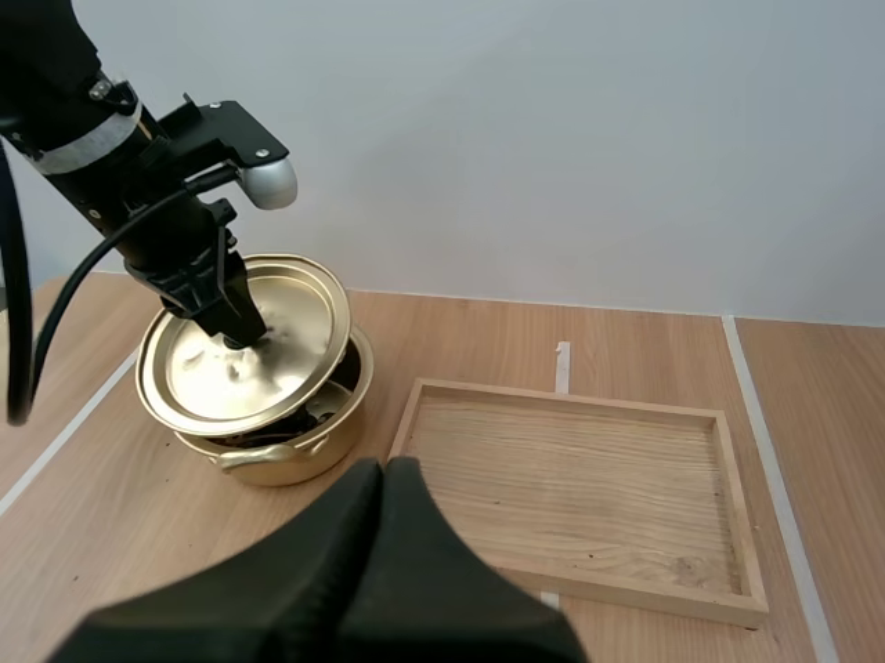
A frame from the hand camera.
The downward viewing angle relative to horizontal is 41 degrees.
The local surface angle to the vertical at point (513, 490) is 90 degrees.
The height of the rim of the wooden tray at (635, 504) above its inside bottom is 1.5 cm.
